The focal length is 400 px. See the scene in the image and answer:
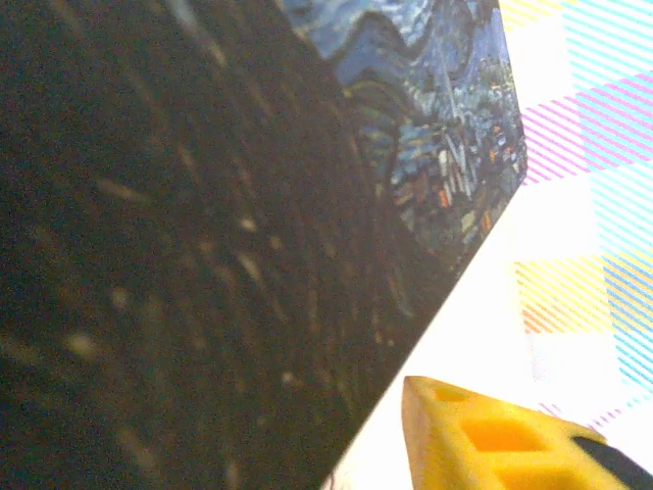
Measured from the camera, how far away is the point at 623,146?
41.0 cm

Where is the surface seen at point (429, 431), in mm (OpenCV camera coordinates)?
(19, 33, 71)

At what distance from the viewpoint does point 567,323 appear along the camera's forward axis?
1.509 feet

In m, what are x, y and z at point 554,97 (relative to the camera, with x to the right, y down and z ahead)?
(0.259, -0.165, 0.439)

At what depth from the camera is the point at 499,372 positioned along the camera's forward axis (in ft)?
1.140

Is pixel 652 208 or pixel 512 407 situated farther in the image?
pixel 652 208

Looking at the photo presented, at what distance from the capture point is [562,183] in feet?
1.462

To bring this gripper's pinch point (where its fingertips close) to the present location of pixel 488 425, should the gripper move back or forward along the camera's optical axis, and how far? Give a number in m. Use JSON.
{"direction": "back", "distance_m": 0.022}

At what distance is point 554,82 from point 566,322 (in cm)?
27.1

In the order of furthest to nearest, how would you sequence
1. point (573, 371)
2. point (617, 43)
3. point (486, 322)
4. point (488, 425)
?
1. point (573, 371)
2. point (617, 43)
3. point (486, 322)
4. point (488, 425)

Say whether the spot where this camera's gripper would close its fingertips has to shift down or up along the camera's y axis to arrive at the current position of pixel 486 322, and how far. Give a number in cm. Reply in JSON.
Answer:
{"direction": "down", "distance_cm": 2.6}

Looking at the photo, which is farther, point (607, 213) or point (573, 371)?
point (573, 371)

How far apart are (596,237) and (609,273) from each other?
4.1 centimetres

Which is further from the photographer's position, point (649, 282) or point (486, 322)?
point (649, 282)

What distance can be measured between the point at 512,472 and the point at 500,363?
32.9cm

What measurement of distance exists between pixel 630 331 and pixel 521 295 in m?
0.111

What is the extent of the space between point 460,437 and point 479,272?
0.281 m

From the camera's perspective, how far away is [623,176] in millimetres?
413

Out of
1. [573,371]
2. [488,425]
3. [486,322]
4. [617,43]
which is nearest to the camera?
[488,425]

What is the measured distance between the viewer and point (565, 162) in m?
0.441

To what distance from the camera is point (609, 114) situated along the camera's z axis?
0.414 meters

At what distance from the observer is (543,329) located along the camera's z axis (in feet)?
1.560

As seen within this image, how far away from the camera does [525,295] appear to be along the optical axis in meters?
0.482

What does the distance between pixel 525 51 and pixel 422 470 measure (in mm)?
503

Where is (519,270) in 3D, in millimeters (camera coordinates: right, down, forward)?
(241, 29, 482)

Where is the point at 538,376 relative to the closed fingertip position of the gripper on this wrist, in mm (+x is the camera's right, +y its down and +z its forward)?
(265, 123, 392)

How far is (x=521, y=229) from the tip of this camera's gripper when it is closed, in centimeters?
45.5
